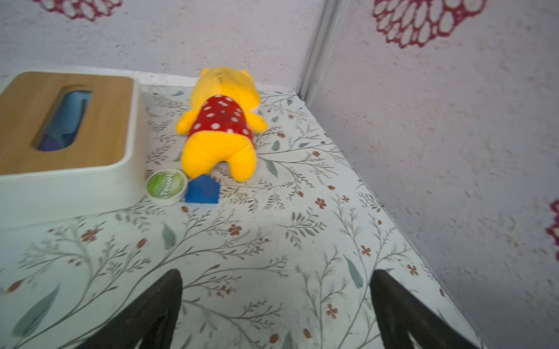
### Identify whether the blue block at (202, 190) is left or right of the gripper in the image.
Easy: left.

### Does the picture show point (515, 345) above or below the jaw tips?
Point (515, 345) appears below the jaw tips in the picture.

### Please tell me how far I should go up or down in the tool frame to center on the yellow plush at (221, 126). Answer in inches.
The gripper's vertical error to the yellow plush at (221, 126), expressed in its own frame, is 1.0 inches up.

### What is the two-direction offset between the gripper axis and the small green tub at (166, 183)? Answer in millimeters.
Go 137 millimeters to the left and 32 millimeters down.

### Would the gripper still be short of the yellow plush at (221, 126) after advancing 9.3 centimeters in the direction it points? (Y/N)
Y

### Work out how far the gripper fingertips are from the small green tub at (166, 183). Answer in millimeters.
Something like 202 millimeters.

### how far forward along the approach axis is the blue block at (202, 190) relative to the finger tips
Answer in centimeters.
Looks like 14.8 centimeters.

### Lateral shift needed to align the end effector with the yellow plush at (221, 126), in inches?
It's 2.8 inches to the left.

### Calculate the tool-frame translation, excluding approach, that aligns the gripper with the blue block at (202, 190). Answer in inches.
To line the gripper up with the blue block at (202, 190) in its own frame, it should move 3.8 inches to the left and 1.7 inches down.

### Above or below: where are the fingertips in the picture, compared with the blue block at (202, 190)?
The fingertips appear below the blue block at (202, 190) in the picture.

